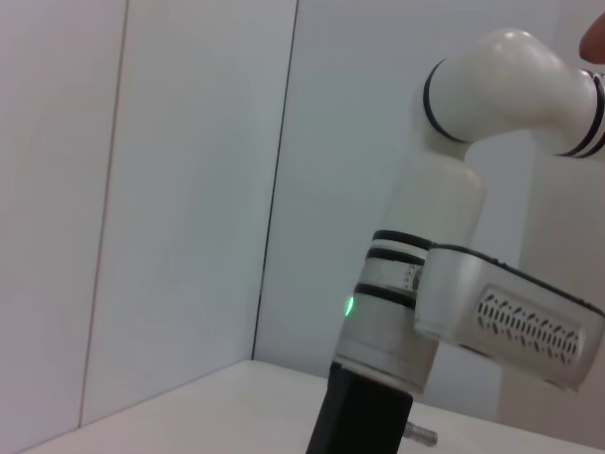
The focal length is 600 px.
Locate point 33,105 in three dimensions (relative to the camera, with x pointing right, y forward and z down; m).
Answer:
(-0.235, 0.529, -0.107)

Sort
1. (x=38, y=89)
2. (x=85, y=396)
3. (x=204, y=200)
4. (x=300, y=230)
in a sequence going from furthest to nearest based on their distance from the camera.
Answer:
(x=300, y=230), (x=204, y=200), (x=85, y=396), (x=38, y=89)

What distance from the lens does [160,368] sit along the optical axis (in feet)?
2.513

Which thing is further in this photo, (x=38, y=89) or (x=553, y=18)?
(x=553, y=18)

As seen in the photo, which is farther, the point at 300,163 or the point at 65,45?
the point at 300,163

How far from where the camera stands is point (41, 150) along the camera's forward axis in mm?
544

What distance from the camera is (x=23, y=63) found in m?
0.514

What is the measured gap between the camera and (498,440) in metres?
0.782

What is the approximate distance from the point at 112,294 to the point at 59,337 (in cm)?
8.1

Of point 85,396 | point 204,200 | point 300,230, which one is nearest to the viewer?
point 85,396

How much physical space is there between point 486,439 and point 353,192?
40.1 centimetres

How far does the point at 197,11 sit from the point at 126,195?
253 millimetres

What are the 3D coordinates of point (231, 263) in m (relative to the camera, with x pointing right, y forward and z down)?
(-0.106, 0.899, 0.054)

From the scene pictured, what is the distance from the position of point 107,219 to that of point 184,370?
0.904 feet

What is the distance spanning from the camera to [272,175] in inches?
38.98

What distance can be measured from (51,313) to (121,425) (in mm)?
173

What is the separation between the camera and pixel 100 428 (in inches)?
26.05

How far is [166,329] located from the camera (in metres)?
0.766

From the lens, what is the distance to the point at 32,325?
0.561m

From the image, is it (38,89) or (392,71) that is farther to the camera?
(392,71)

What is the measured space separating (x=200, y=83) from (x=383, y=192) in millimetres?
337

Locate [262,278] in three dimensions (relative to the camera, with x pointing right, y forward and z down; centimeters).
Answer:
(-6.7, 100.2, 8.5)

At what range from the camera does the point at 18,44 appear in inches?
19.90
